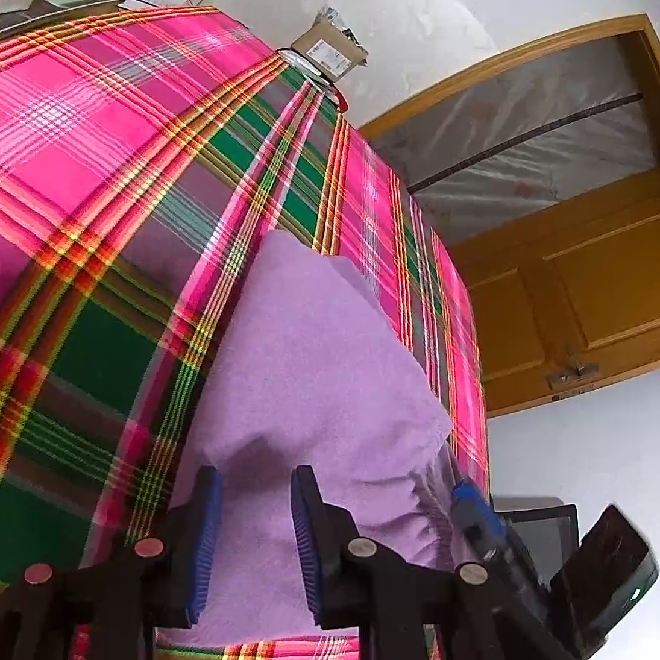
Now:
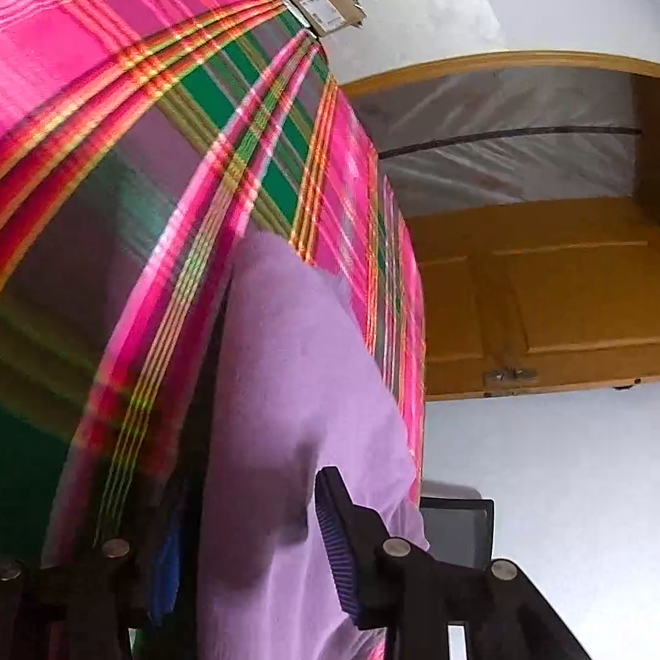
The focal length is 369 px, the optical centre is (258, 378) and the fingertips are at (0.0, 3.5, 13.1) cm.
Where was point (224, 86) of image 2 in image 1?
[243, 141]
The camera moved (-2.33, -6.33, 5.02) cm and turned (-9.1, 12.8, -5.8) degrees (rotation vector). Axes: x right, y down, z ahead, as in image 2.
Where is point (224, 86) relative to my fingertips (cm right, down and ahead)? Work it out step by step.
Match in image 1: (243, 141)
Lens distortion: too large to triangulate
Depth ≈ 16.5 cm
Right of the camera ≈ -2.0 cm
Down from the camera ≈ -17.1 cm
From the fingertips = (right, down, depth) - fingertips = (-2.0, -17.1, 16.5) - (0.0, 3.5, 13.1) = (-2.0, -20.6, 3.4) cm
If I closed now, would that point be between the fingertips? no
